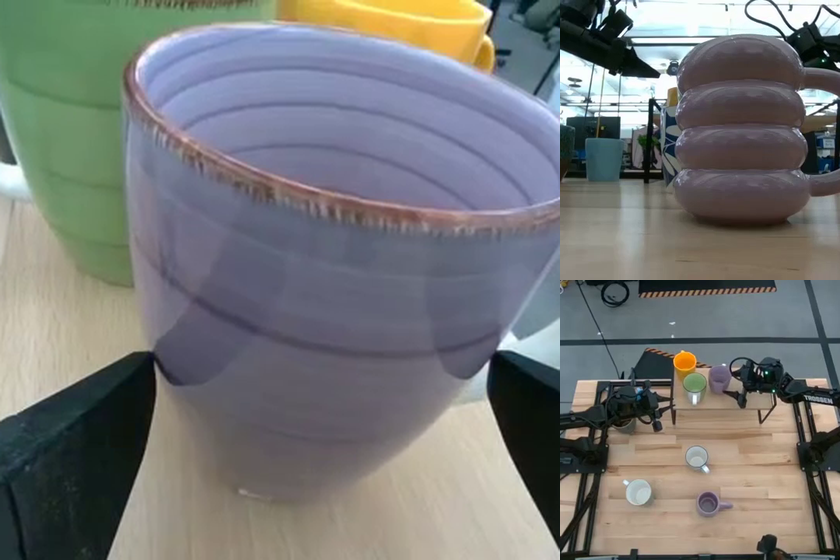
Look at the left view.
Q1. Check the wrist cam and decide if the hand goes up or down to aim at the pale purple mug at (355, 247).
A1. up

